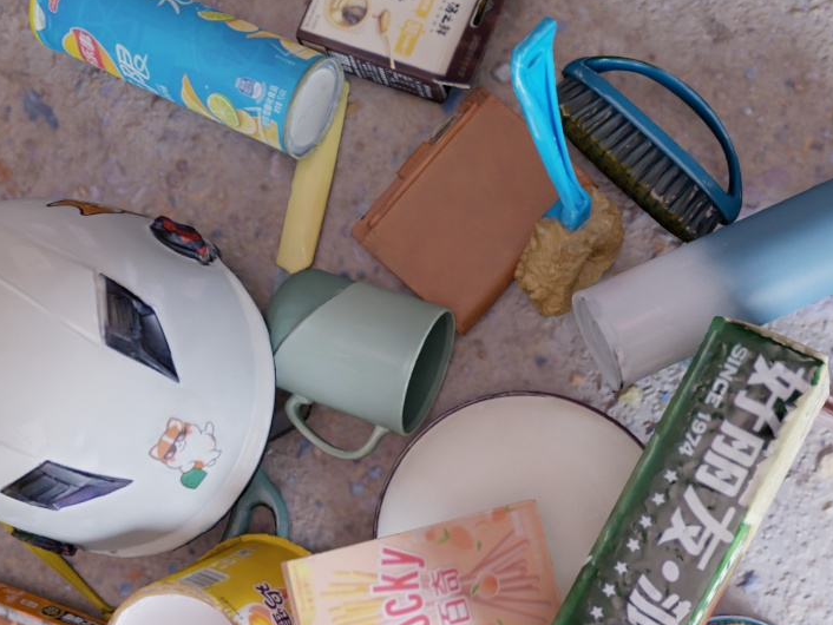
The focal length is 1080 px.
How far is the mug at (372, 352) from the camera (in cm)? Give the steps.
Opposite edges: (268, 337), (456, 337)
Real span across the line of sight ≈ 12.0 cm
Span in the image = 456 - 268 = 188 px
Depth = focal length × real span / span in the image = 1080 × 12.0 / 188 = 68.9 cm
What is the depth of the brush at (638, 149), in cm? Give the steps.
Opposite edges: (566, 64), (735, 220)
Real span across the line of sight ≈ 14.3 cm
Span in the image = √((735 - 566)² + (220 - 64)²) = 230 px
Depth = focal length × real span / span in the image = 1080 × 14.3 / 230 = 67.1 cm
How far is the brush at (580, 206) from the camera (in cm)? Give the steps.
Opposite edges: (549, 16), (557, 316)
Real span across the line of sight ≈ 16.6 cm
Span in the image = √((557 - 549)² + (316 - 16)²) = 300 px
Depth = focal length × real span / span in the image = 1080 × 16.6 / 300 = 59.8 cm
